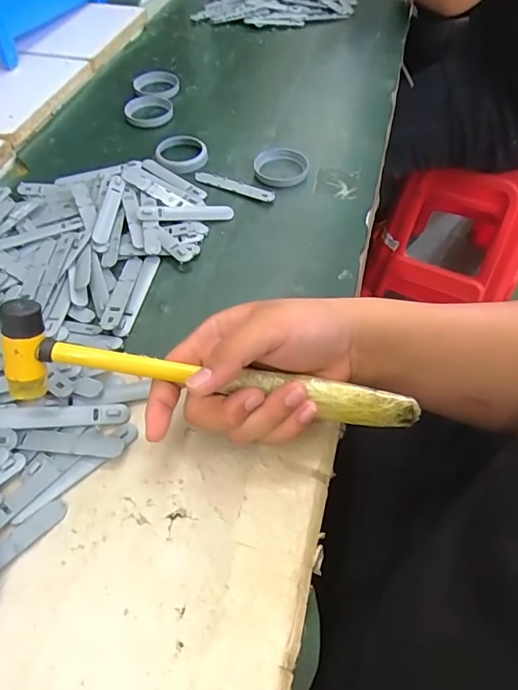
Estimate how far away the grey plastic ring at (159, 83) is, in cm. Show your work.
Opposite edges: (133, 81), (179, 87)
Real span ≈ 6.3 cm
Span in pixels = √((179 - 133)² + (87 - 81)²) = 46 px
Focal length ≈ 470 px
Depth = focal length · real span / span in pixels = 470 · 6.3 / 46 = 64.4 cm
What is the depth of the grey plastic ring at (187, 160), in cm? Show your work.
Opposite edges: (155, 154), (208, 154)
Real span ≈ 6.0 cm
Span in pixels = 208 - 155 = 53 px
Depth = focal length · real span / span in pixels = 470 · 6.0 / 53 = 53.2 cm
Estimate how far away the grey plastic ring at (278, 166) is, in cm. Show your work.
Opposite edges: (253, 168), (308, 168)
Real span ≈ 6.0 cm
Span in pixels = 308 - 253 = 55 px
Depth = focal length · real span / span in pixels = 470 · 6.0 / 55 = 51.3 cm
